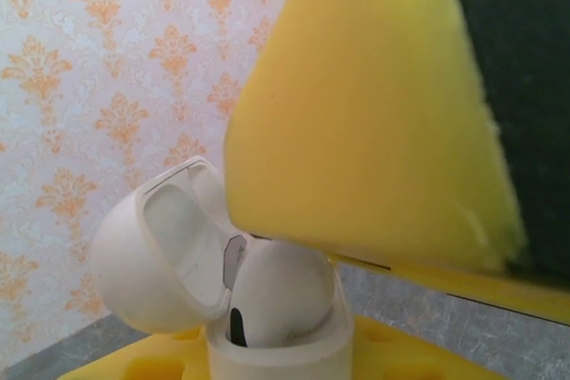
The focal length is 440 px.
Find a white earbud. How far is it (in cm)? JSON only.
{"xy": [282, 289], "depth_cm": 6.0}
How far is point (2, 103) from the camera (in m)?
0.379
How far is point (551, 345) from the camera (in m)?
0.445
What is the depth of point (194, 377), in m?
0.062
